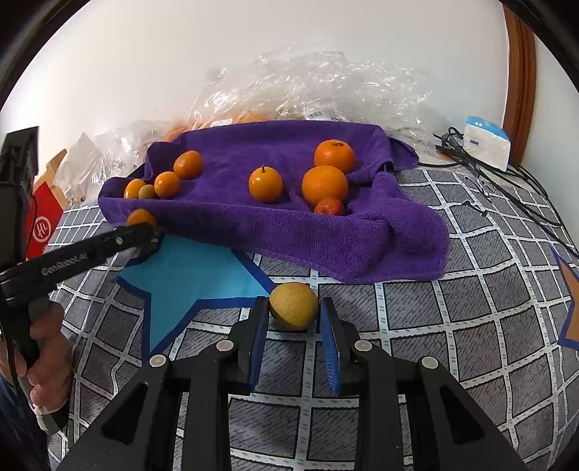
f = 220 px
Please determine how far apart the plastic wrap @ (326, 83) and the purple towel @ (275, 217) are.
A: 60.1cm B: 31.8cm
Answer:
B: 31.8cm
Work out whether the surface at (457, 297) or the plastic wrap @ (326, 83) is the more distant one.
A: the surface at (457, 297) B: the plastic wrap @ (326, 83)
Answer:
B: the plastic wrap @ (326, 83)
20cm: is the purple towel @ (275, 217) farther than that from the camera?
A: Yes B: No
Answer:
B: No
What depth does the camera see the surface at (164, 301) at?
A: 7.6cm B: 14.5cm
Answer:
B: 14.5cm
Guess how far the surface at (380, 69) is from the lens.
A: 16.5cm B: 25.7cm
Answer:
B: 25.7cm
how far apart the surface at (159, 353) and the surface at (225, 255)
A: 9.0cm B: 15.1cm
Answer:
A: 9.0cm
Can you tell how far the surface at (227, 174) is from the camera?
A: 16.2cm B: 25.2cm
Answer:
B: 25.2cm
Depth check: is the surface at (159, 353) in front of the surface at (225, 255) from the camera's point of view?
A: Yes B: No
Answer:
A: Yes
